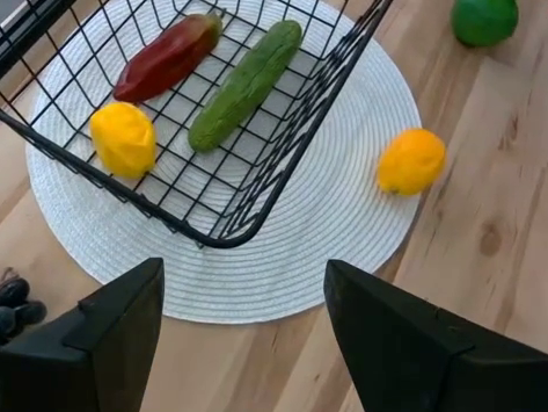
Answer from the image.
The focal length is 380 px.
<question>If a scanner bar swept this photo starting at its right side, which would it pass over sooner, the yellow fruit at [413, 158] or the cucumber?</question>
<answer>the yellow fruit</answer>
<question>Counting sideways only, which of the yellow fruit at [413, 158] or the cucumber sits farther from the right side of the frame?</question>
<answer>the cucumber</answer>
